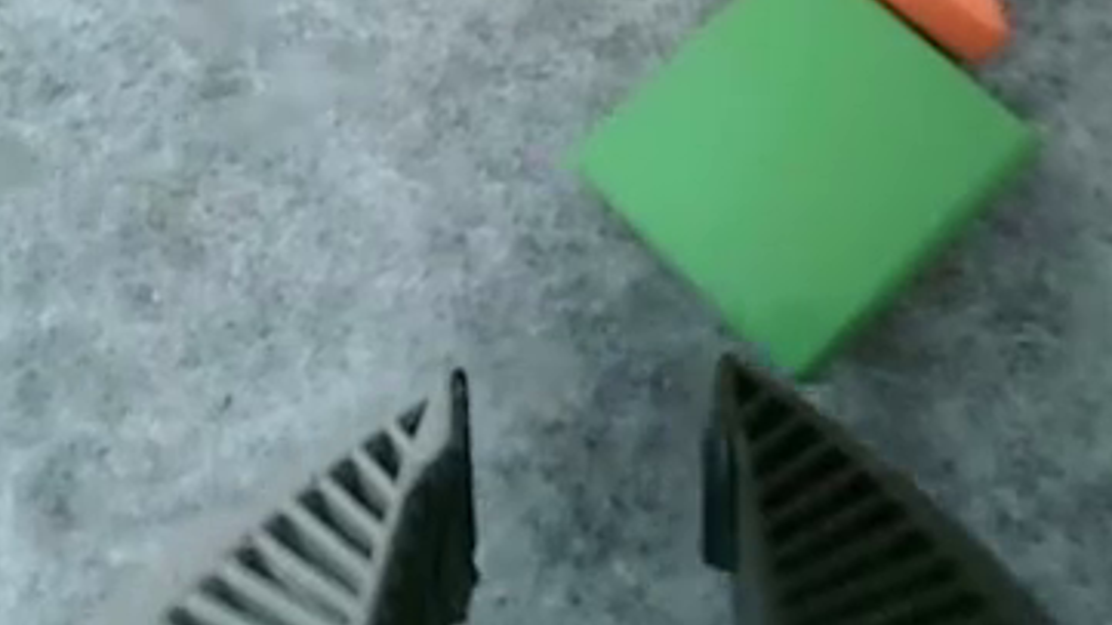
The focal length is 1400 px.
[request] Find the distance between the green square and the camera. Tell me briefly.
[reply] About 5.5 inches from the camera.
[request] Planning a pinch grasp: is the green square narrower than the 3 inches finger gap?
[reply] yes
